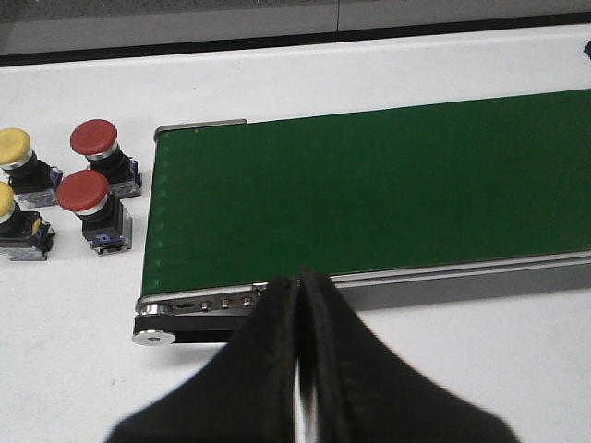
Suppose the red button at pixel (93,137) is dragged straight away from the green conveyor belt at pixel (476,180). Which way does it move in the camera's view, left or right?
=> Left.
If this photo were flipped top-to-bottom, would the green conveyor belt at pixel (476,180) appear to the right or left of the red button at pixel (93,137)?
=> Right.
